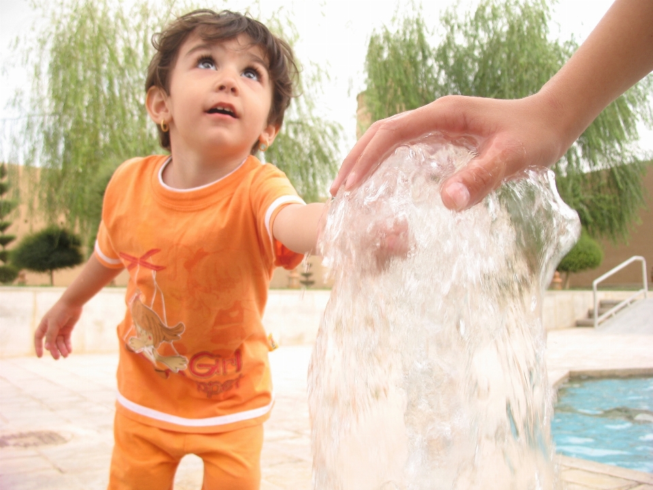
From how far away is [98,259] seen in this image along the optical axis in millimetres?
1701

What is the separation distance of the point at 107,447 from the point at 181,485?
704 mm

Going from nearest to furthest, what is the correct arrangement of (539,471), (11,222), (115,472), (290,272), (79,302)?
(539,471) < (115,472) < (79,302) < (11,222) < (290,272)

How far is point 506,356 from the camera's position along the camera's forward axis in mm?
915

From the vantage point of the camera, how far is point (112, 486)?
1364 millimetres

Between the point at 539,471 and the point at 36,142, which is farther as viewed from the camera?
the point at 36,142

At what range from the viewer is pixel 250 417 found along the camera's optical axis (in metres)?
1.40

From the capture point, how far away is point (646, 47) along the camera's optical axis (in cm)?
82

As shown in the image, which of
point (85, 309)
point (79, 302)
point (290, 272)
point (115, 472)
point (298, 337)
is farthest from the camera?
point (290, 272)

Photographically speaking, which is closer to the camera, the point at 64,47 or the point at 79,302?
the point at 79,302

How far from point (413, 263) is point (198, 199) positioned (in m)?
0.77

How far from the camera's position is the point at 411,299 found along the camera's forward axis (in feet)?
2.99

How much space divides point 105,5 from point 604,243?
1373cm

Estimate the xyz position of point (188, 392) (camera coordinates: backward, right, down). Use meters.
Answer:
(-1.42, -0.35, 0.38)

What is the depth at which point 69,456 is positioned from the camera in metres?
2.30

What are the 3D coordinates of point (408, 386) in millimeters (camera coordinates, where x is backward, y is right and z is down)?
(-967, 143, 246)

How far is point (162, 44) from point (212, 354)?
997 millimetres

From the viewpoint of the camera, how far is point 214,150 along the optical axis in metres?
1.46

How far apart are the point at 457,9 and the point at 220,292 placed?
1105 centimetres

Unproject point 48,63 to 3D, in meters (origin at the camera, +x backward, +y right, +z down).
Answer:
(-7.97, -3.99, -2.61)

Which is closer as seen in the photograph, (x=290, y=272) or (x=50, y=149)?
(x=50, y=149)

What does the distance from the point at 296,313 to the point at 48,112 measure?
464 cm

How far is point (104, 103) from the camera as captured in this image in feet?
26.2
